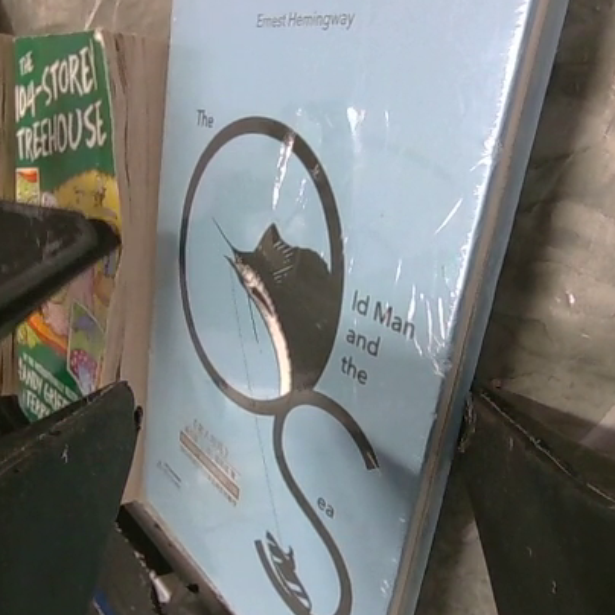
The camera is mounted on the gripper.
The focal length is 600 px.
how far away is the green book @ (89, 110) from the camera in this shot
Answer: 0.223 meters
